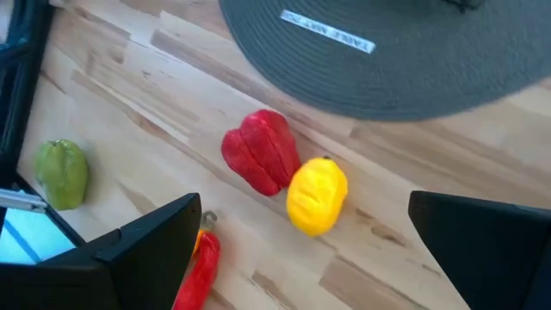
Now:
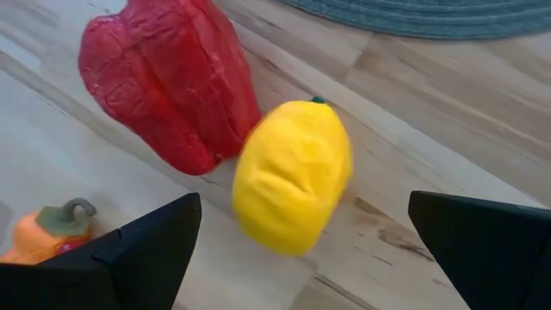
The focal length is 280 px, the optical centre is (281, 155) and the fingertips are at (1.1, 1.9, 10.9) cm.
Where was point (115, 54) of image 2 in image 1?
[236, 145]
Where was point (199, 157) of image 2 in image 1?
[270, 187]
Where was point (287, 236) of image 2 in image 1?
[310, 223]
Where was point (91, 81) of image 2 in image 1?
[226, 156]
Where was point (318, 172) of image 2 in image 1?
[324, 193]
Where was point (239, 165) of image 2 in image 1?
[289, 191]
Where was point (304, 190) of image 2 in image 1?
[318, 201]
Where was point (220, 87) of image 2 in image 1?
[279, 156]
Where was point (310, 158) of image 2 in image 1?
[320, 186]
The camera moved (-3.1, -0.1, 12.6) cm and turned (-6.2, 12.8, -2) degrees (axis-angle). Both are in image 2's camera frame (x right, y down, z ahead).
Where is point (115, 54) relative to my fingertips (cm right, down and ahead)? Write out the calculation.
In image 1: (236, 145)
Lens distortion: small
With the camera's turn undone = (236, 145) rotated by (6.2, -12.8, 2) degrees = (168, 110)
Parallax in y = 110 − 54 = 56 px
Pixels from centre = 110 − 155 = -45 px
Depth = (focal length × move down − pixels from centre × move ahead) ÷ parallax = (280 × (-0.1) − (-45) × 12.6) ÷ 56 = (-28 − (-567)) ÷ 56 = 539 ÷ 56 = 9.6 cm
Right of the camera = (x − centre x) × depth ÷ focal length = (115 − 281) × 9.6 ÷ 280 = -5.7 cm
Down from the camera = (y − centre y) × depth ÷ focal length = (54 − 155) × 9.6 ÷ 280 = -3.5 cm
Offset = (right, down, depth) − fingertips = (-5.7, -3.5, 9.6) − (1.1, 1.9, 10.9) = (-6.8, -5.4, -1.3) cm
Between the fingers? no
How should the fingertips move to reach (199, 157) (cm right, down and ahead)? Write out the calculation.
In image 1: (270, 187)
Lens distortion: small
With the camera's turn undone = (270, 187) rotated by (6.2, -12.8, 2) degrees = (205, 155)
Parallax in x = 205 − 199 = 6 px, too small to triangulate
Estimated depth ≈ 11.7 cm
Right of the camera = (x − centre x) × depth ÷ focal length = (199 − 281) × 11.7 ÷ 280 = -3.4 cm
Down from the camera = (y − centre y) × depth ÷ focal length = (157 − 155) × 11.7 ÷ 280 = 0.1 cm
Offset = (right, down, depth) − fingertips = (-3.4, 0.1, 11.7) − (1.1, 1.9, 10.9) = (-4.5, -1.8, 0.8) cm
Between the fingers? maybe
